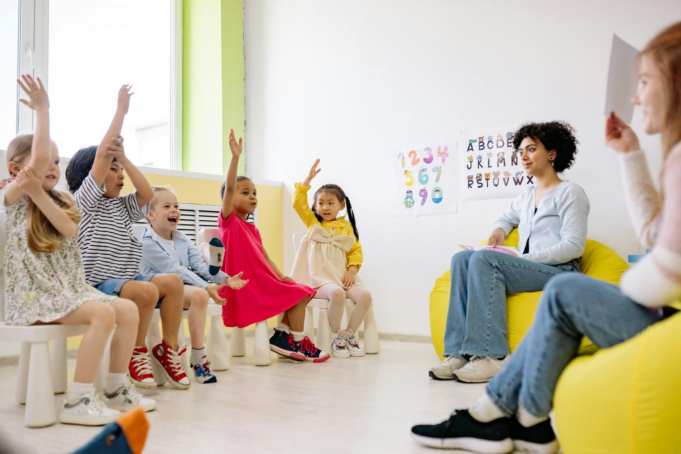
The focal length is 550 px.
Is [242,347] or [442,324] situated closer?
[442,324]

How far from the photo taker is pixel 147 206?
224 centimetres

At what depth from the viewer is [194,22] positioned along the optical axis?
4.09m

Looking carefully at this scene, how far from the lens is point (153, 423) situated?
1.60 metres

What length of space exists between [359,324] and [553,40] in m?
1.82

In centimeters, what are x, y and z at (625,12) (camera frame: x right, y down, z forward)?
(140, -105, 271)

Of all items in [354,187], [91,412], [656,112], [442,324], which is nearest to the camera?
[656,112]

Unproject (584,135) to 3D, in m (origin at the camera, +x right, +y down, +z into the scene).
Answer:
(1.24, -0.47, 2.80)

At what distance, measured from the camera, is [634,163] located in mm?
1137

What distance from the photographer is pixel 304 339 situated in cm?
268

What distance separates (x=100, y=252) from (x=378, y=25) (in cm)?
234

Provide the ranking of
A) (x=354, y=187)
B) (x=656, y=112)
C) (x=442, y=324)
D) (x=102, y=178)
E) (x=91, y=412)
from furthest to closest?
(x=354, y=187) > (x=442, y=324) > (x=102, y=178) > (x=91, y=412) > (x=656, y=112)

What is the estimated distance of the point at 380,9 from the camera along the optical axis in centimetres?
352

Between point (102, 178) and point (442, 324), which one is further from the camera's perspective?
point (442, 324)

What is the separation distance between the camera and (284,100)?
13.0 ft

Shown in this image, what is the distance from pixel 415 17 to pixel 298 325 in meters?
2.00

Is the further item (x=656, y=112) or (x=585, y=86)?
(x=585, y=86)

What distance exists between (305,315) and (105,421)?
1.42 metres

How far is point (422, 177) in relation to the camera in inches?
130

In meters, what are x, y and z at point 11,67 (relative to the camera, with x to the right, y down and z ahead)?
(-1.81, -0.88, 3.02)

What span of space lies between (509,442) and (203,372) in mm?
1356

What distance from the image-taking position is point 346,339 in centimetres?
291

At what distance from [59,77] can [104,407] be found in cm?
244
